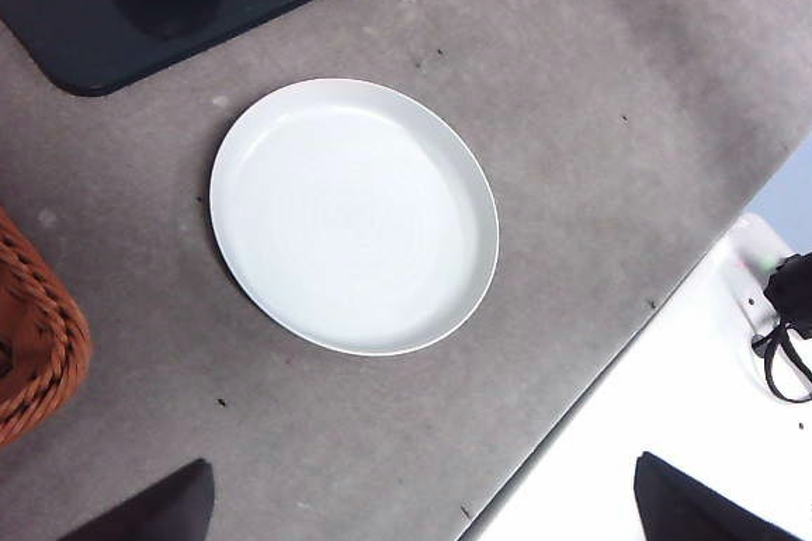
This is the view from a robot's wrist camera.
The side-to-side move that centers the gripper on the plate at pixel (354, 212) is 4.8 cm left.
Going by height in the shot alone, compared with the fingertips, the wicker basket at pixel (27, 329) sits higher.
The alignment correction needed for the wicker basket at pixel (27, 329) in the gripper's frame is 18.3 cm left and 3.6 cm down.
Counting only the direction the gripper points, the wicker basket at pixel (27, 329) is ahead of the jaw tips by 16.7 cm.
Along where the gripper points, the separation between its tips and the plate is 30.8 cm.
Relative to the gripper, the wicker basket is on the left.
